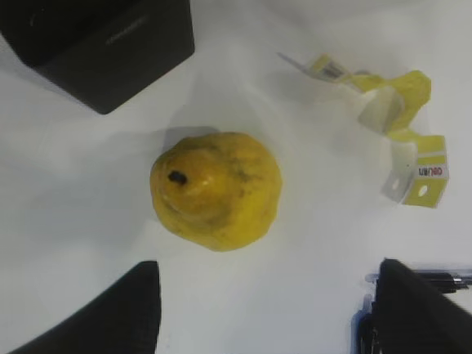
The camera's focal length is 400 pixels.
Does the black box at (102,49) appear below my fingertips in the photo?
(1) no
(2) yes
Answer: (1) no
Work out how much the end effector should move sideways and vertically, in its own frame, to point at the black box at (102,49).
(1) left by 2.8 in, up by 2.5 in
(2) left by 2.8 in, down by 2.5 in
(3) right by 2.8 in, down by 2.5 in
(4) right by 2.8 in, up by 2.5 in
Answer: (1) left by 2.8 in, up by 2.5 in
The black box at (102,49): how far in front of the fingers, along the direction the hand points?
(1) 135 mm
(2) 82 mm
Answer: (2) 82 mm
